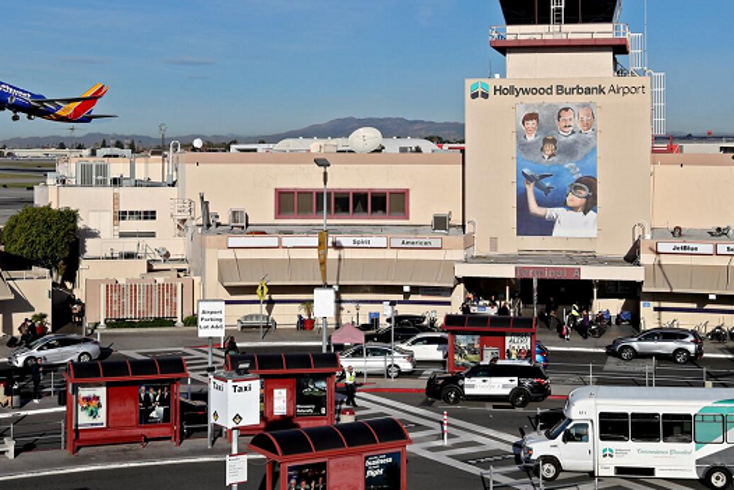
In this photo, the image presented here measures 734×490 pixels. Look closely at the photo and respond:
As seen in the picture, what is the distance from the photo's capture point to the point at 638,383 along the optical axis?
135ft

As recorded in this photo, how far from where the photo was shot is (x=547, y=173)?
58.2 metres

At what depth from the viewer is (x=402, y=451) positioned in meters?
22.5

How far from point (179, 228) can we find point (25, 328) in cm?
1706

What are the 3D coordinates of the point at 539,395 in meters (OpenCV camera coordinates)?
(6.10, 5.34, 37.49)

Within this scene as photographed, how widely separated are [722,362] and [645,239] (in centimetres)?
921

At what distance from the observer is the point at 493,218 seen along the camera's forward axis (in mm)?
59055

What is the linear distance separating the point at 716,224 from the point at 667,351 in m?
13.5

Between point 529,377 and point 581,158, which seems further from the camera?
point 581,158

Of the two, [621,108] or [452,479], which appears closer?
[452,479]

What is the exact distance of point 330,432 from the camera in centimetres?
2207

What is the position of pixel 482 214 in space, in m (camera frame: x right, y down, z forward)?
(6.45, -1.72, 59.14)

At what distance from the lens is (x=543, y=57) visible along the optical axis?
201ft

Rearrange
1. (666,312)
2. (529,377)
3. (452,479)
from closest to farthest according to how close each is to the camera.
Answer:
(452,479)
(529,377)
(666,312)

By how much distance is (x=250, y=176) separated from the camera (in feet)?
207

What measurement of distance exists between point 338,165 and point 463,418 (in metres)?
29.8

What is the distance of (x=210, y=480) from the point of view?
27.5m

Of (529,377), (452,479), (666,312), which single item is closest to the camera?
(452,479)

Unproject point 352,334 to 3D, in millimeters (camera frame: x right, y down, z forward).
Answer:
(-590, 3580, 42320)

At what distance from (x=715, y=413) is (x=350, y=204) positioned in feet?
125

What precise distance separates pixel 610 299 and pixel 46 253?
35.7 m

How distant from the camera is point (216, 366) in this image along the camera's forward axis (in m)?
44.7

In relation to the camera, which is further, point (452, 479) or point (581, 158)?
point (581, 158)
